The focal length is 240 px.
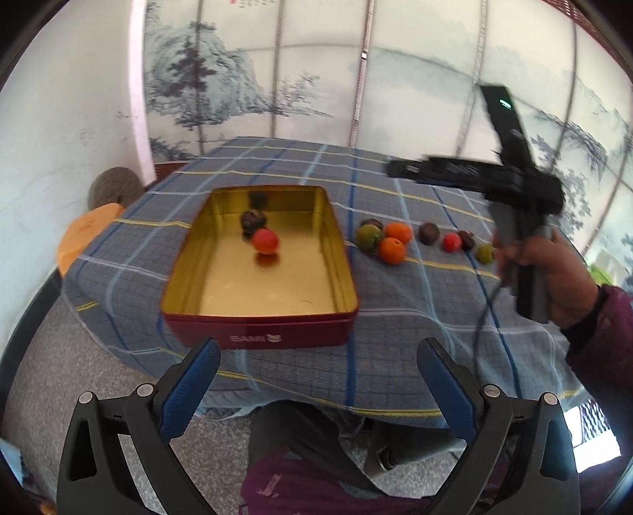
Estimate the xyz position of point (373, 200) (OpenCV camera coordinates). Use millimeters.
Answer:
(108, -130, 449)

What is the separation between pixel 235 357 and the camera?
0.679 ft

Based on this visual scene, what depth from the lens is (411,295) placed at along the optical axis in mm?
278

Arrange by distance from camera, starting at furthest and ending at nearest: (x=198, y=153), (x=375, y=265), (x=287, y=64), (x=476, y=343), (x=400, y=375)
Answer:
(x=198, y=153) > (x=287, y=64) > (x=375, y=265) > (x=476, y=343) > (x=400, y=375)

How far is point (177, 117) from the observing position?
1.147 metres

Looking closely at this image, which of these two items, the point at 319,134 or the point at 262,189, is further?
the point at 319,134

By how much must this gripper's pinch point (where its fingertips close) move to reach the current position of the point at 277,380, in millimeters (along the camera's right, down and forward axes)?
(-36, 66, 69)

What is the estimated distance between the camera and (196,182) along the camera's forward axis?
18.12 inches

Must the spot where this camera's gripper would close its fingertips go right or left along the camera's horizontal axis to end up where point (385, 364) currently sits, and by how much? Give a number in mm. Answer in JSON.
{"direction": "right", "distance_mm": 64}

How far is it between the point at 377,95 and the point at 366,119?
0.415 feet

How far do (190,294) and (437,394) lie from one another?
252mm

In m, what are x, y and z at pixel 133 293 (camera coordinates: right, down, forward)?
(-0.225, 0.031, 0.233)

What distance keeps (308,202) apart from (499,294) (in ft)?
1.085

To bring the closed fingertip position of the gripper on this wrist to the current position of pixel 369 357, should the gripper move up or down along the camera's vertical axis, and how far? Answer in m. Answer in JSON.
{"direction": "down", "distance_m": 0.050}

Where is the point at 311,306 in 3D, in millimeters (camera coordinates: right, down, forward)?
(-6, 41, 255)

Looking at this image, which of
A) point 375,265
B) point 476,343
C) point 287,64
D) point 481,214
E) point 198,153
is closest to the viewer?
point 476,343

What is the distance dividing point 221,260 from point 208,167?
14.30 inches

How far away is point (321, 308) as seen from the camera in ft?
0.832

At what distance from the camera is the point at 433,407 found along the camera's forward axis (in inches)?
7.26

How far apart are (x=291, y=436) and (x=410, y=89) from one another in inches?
46.32

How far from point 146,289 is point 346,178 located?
444mm

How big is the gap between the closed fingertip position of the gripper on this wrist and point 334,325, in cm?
6.8

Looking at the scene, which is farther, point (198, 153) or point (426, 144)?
point (198, 153)

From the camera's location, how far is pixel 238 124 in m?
1.174

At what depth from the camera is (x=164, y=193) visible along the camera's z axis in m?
0.421

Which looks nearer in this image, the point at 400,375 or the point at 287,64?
the point at 400,375

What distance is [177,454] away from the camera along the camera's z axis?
511mm
